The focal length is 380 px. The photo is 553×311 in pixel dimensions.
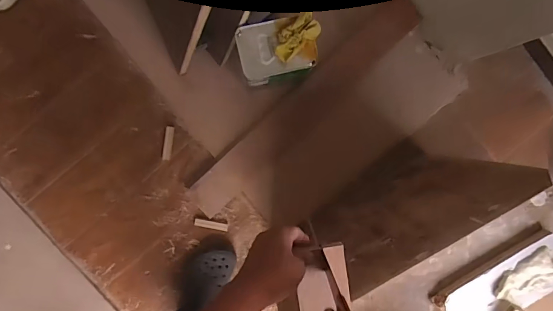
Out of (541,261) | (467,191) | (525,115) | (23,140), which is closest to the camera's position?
(541,261)

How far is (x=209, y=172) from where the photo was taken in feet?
3.232

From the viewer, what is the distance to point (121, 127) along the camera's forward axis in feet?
3.293

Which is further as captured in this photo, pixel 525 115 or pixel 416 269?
pixel 525 115

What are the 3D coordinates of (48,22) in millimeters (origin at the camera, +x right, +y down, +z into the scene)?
(-611, -357, 1026)

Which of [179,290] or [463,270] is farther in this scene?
[179,290]

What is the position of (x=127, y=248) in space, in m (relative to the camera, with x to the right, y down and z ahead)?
(-0.398, 0.249, 1.024)

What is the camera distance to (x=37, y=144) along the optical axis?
99.5 cm

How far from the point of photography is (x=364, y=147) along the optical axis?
3.318 feet

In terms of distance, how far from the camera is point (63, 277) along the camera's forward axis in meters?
1.014

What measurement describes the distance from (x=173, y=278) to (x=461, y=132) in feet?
2.789

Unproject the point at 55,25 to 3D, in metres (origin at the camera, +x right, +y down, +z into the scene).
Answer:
(-0.592, -0.348, 1.030)

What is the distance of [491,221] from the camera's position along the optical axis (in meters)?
0.570

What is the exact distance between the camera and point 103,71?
3.192ft

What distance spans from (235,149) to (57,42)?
57.2 cm

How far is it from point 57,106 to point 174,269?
521 mm

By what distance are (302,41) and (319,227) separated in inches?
15.96

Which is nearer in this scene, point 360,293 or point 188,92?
point 360,293

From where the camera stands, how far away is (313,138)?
1.002 metres

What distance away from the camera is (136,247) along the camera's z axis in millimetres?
1027

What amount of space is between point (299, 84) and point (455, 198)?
1.547 feet

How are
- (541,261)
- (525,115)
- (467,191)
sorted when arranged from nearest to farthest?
(541,261)
(467,191)
(525,115)

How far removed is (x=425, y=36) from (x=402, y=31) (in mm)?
66
